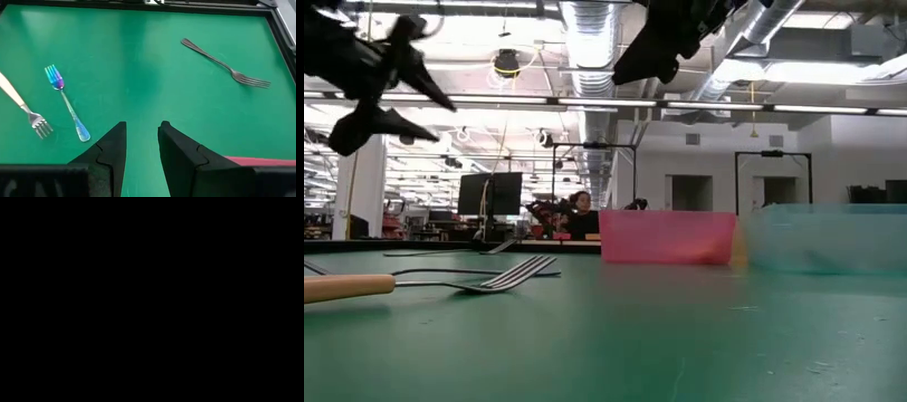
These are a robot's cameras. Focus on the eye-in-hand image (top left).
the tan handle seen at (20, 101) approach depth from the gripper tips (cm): 23
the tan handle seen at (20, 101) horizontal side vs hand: left
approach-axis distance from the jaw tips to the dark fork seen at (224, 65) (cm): 31
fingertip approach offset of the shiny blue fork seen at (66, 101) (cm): 23
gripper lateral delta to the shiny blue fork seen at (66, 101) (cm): left 13
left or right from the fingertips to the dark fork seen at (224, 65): right
